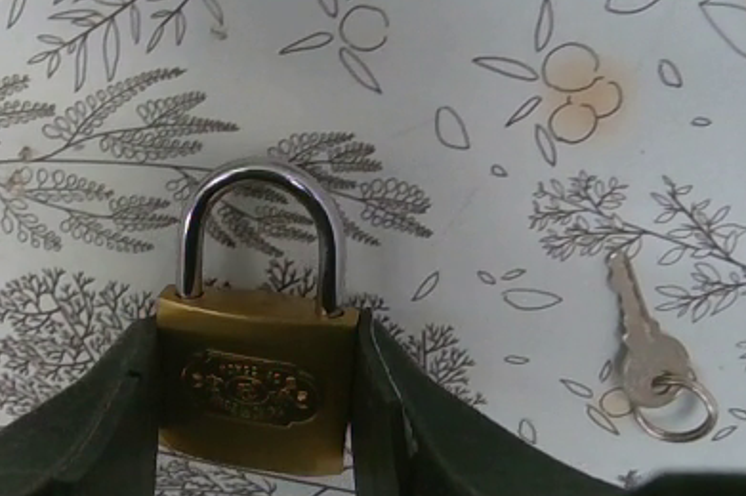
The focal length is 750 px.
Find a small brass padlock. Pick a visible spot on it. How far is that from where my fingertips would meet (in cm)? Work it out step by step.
Where the fingertips would meet: pixel (260, 335), depth ≈ 14.9 cm
Small brass padlock: pixel (256, 363), depth ≈ 13.5 cm
Forward = object depth - fingertip depth = 13.5 - 14.9 = -1.4 cm
Right of the fingertips ≈ -0.1 cm
Down from the fingertips ≈ 0.3 cm
Total distance = sqrt(forward^2 + right^2 + down^2) = sqrt((-1.4)^2 + (-0.1)^2 + 0.3^2) = 1.4 cm
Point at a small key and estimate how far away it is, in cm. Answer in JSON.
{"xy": [655, 359], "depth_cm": 15.1}
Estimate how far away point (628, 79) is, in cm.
13.0
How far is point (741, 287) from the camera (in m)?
0.145
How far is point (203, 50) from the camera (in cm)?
13.2
